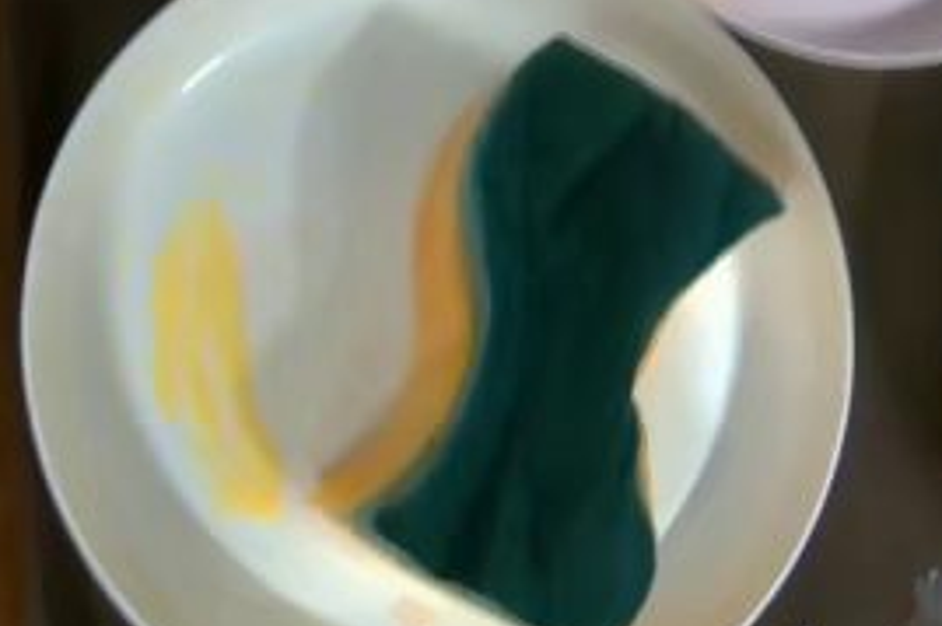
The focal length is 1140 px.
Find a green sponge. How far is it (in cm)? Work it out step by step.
Pixel: (614, 201)
Edges: (482, 597), (656, 91)
Size in the image = √((656 − 482)² + (597 − 91)²) = 535 px
Real size ≈ 11.4 cm
Depth = focal length × real size ÷ size in the image = 1140 × 11.4 ÷ 535 = 24.3 cm
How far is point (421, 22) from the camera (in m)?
0.26
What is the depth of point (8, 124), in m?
0.26
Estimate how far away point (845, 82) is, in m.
0.29
